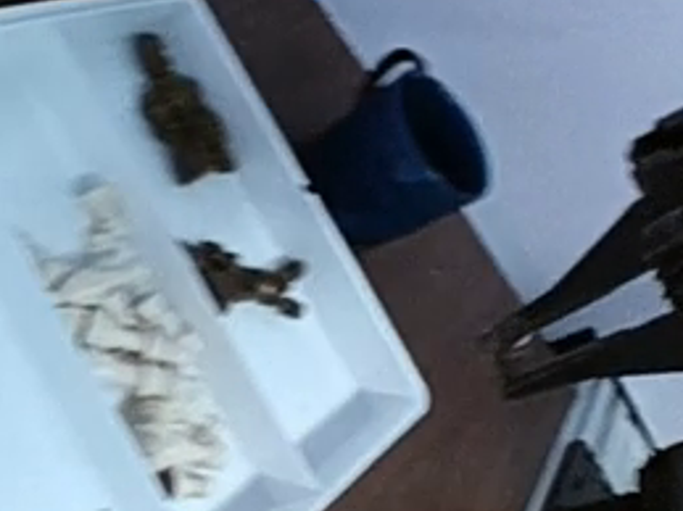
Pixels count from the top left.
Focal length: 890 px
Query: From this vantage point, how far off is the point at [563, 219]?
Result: roughly 71.3 centimeters
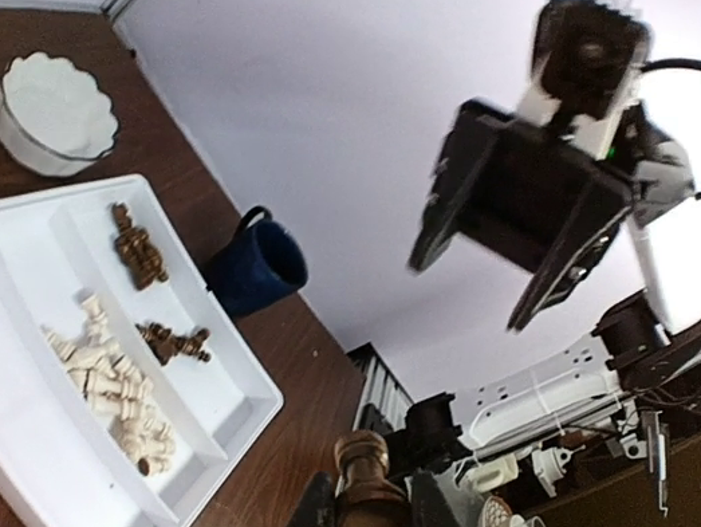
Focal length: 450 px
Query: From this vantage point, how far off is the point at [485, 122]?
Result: roughly 19.2 centimeters
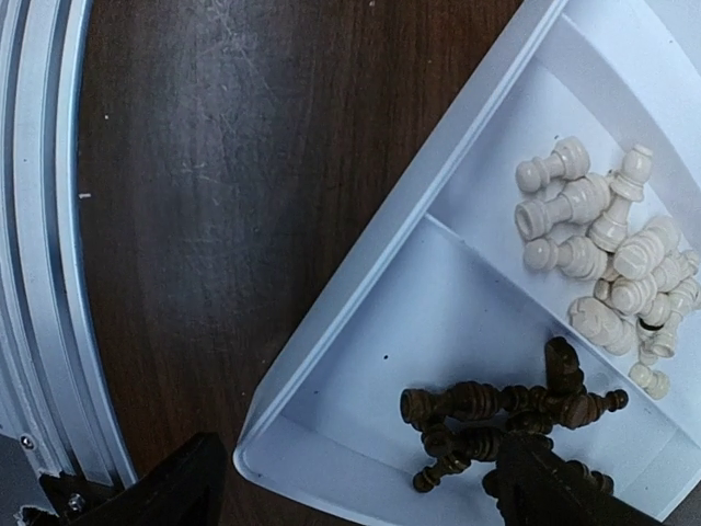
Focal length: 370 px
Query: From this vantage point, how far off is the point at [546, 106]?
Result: roughly 12.3 centimeters
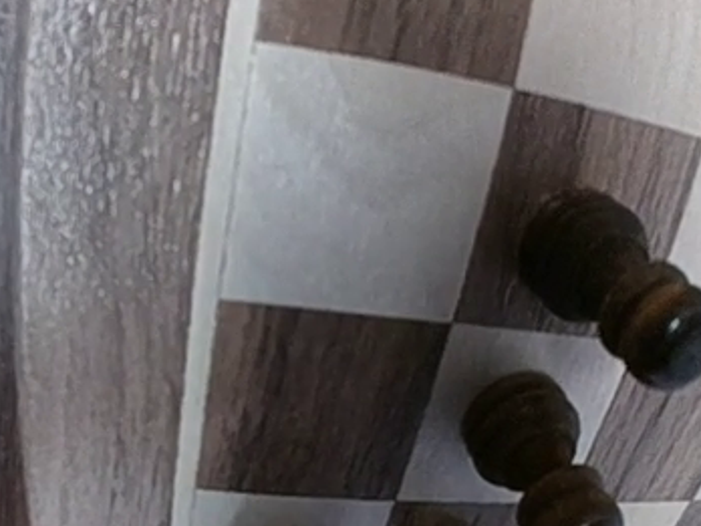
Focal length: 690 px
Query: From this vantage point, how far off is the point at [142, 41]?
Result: roughly 6.7 centimeters
